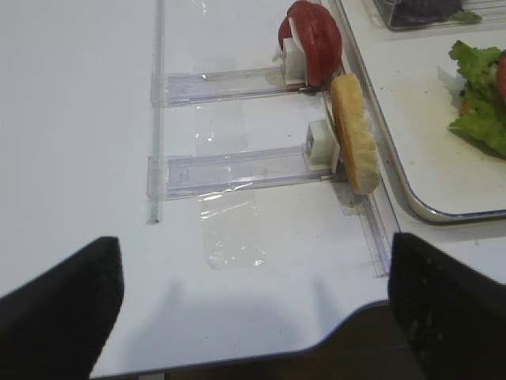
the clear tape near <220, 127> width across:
2 inches
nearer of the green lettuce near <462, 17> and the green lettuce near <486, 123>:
the green lettuce near <486, 123>
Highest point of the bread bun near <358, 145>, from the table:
4 inches
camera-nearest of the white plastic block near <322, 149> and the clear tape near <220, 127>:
the white plastic block
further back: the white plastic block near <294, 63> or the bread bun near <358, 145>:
the white plastic block
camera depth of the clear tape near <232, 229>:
12 inches
